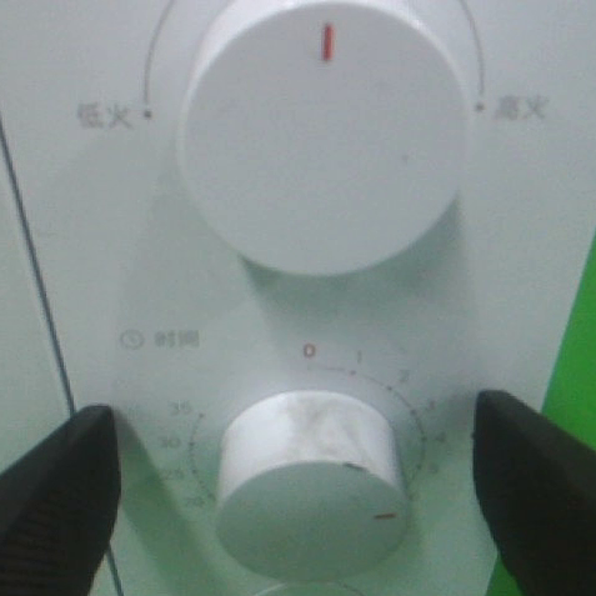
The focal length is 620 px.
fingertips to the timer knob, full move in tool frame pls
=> 0.4 cm to the right, 0.1 cm down, 1.1 cm back
